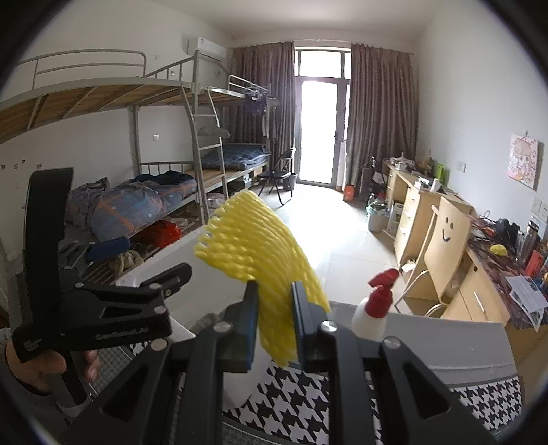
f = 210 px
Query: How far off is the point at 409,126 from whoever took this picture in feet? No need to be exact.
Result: 8 ft
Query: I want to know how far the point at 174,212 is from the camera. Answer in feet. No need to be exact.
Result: 7 ft
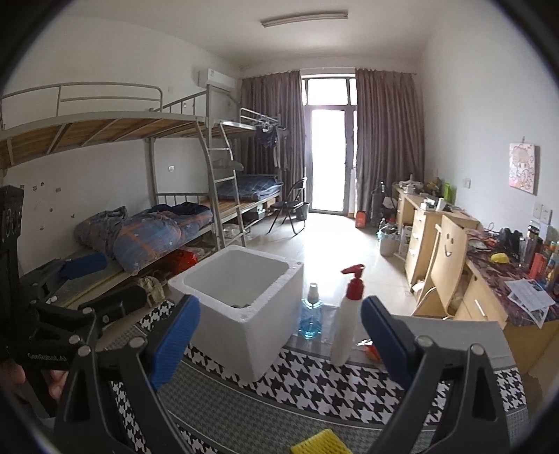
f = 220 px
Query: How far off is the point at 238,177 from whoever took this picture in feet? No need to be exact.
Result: 12 ft
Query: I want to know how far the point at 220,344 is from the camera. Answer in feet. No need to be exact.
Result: 1 ft
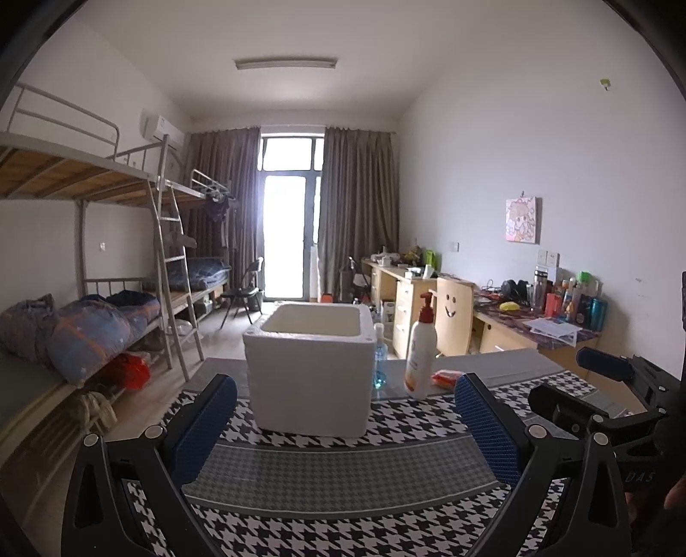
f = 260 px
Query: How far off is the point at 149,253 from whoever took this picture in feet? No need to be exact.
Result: 9 ft
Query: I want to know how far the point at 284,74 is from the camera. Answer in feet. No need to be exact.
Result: 8 ft
